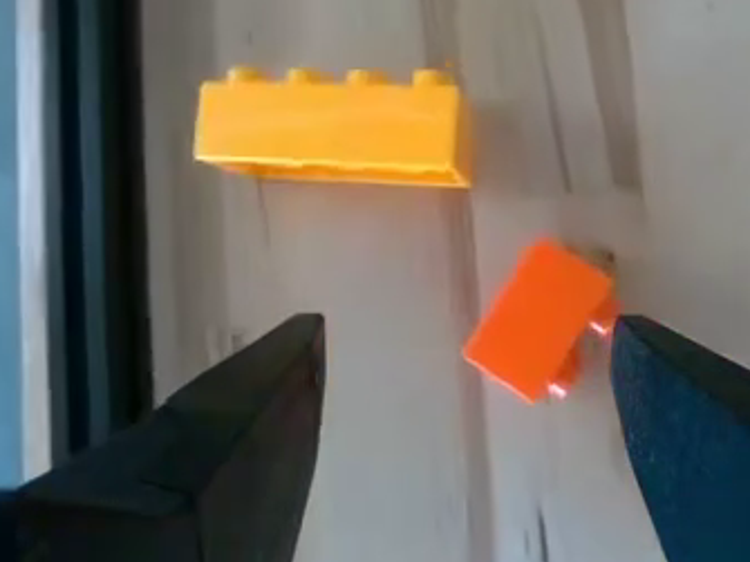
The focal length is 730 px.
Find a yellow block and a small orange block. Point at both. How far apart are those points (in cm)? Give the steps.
Yellow block: pixel (307, 128), depth ≈ 17.1 cm
Small orange block: pixel (556, 305), depth ≈ 15.4 cm
Offset across the image ≈ 6.8 cm
Depth offset = 17.1 - 15.4 = 1.7 cm
Distance = √(offset across the image² + depth offset²) = √(6.8² + 1.7²) = 7.0 cm
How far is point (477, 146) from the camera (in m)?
0.19
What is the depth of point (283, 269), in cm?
20.3
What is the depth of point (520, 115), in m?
0.19
